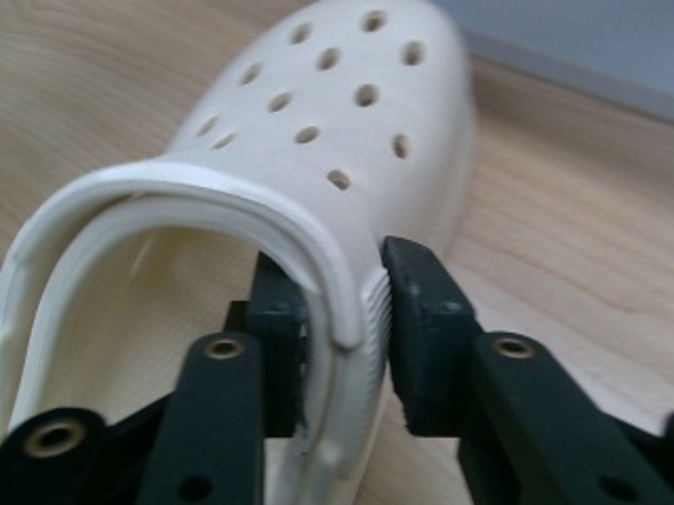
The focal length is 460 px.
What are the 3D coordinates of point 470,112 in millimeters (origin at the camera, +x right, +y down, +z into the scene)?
(56, -59, 198)

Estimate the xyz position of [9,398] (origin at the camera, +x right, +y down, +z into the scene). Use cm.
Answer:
(-7.8, 3.5, 10.2)

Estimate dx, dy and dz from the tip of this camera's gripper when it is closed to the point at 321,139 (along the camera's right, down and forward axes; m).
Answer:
(-0.005, -0.039, 0.019)

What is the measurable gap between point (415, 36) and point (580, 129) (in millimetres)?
82

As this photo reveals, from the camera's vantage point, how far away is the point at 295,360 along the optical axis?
0.076 meters

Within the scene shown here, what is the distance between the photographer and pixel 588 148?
19.3 centimetres

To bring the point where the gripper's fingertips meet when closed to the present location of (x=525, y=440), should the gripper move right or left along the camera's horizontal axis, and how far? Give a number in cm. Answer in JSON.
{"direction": "right", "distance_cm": 2.2}

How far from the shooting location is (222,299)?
0.575 ft

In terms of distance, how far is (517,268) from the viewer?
0.174 m

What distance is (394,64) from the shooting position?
0.163 metres

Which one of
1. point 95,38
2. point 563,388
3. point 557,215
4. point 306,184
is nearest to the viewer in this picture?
point 563,388

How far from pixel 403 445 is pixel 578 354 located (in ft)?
0.216

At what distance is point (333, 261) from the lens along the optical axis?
8.2cm

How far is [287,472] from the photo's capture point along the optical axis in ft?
0.291

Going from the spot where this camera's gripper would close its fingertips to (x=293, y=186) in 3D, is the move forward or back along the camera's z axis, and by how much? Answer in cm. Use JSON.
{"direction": "back", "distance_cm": 2.7}

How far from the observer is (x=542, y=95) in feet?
0.679

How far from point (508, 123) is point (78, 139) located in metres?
0.212

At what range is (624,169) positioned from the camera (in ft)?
0.611

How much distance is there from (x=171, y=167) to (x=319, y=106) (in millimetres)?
78

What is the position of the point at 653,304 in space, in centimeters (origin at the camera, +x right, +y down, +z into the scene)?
(10.7, 1.8, 16.3)

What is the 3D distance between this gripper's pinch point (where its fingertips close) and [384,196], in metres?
0.025

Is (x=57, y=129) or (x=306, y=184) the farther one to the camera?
(x=57, y=129)

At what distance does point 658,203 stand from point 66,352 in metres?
0.204

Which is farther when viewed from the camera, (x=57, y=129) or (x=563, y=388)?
(x=57, y=129)

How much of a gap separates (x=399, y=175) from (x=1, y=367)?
10.8 cm

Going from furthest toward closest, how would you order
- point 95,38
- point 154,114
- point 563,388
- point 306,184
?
point 95,38, point 154,114, point 306,184, point 563,388
